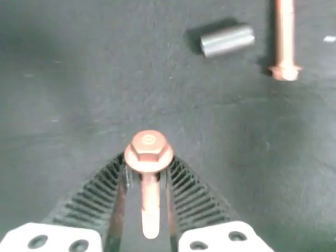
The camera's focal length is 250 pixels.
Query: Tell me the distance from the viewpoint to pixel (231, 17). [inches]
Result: The z-distance from the camera to pixel (231, 17) is 6.7 inches.
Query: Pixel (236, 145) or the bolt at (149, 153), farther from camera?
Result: Measured from the camera, the farther of pixel (236, 145) and the bolt at (149, 153) is pixel (236, 145).
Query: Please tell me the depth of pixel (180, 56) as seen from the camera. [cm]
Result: The camera is separated from pixel (180, 56) by 18.1 centimetres.
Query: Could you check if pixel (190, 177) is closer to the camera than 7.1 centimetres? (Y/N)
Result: N.
